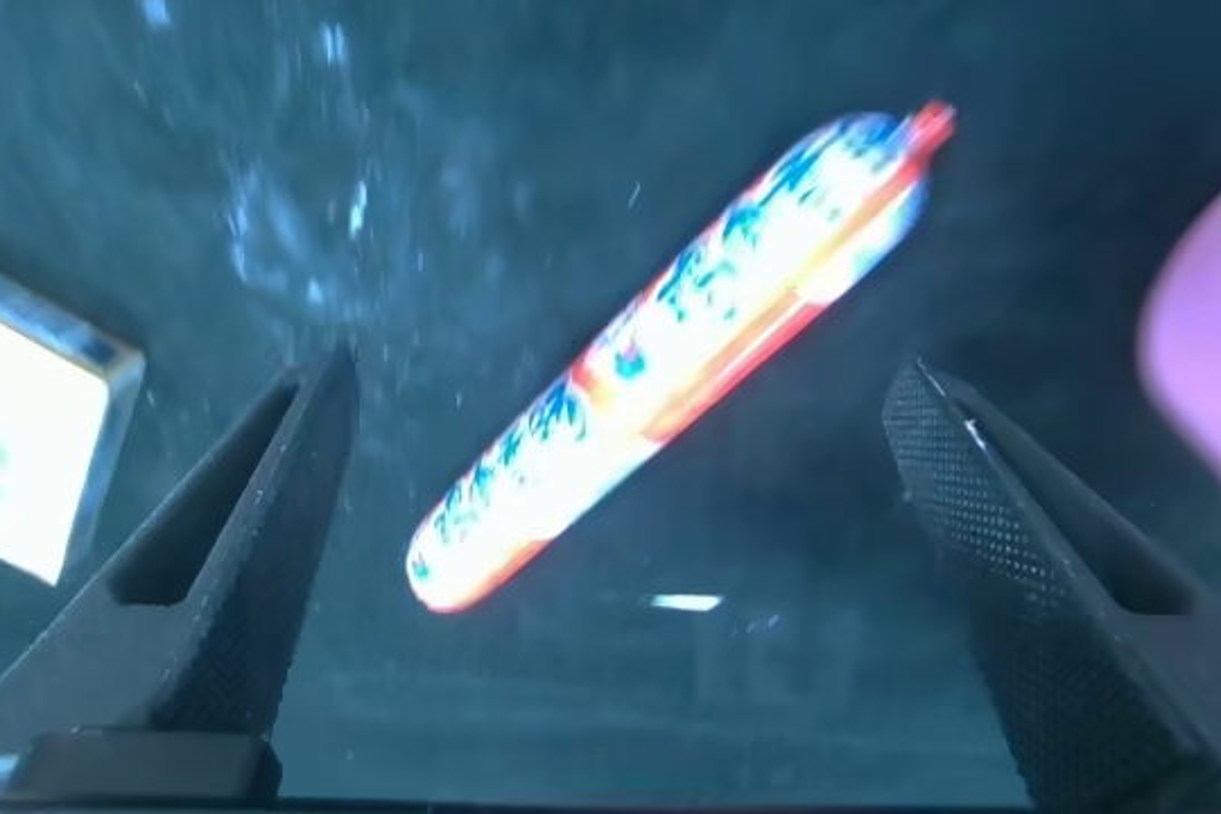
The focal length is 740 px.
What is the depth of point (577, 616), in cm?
23.8
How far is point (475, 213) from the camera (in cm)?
16.7
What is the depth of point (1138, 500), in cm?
18.3
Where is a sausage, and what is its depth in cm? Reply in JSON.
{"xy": [674, 351], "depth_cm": 14.9}
